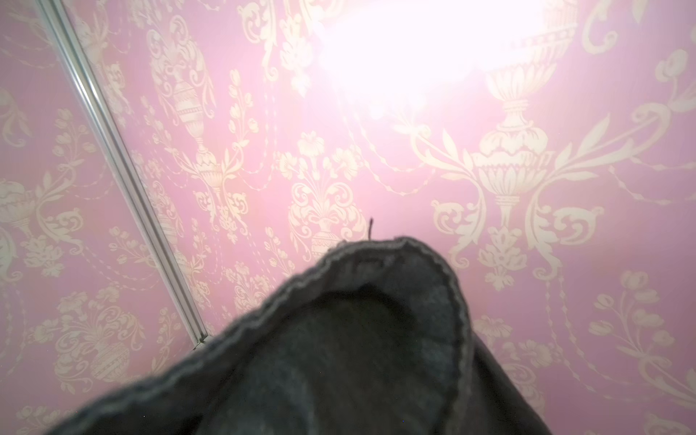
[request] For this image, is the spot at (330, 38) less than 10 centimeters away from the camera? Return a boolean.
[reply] False
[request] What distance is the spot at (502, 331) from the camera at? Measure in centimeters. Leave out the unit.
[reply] 37.5
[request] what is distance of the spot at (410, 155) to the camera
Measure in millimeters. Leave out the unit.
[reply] 334
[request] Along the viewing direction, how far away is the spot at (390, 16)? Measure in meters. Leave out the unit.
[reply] 0.285
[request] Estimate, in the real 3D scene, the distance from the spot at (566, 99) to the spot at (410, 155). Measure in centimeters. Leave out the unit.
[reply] 16.5
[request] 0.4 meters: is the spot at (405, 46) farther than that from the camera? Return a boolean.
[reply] False
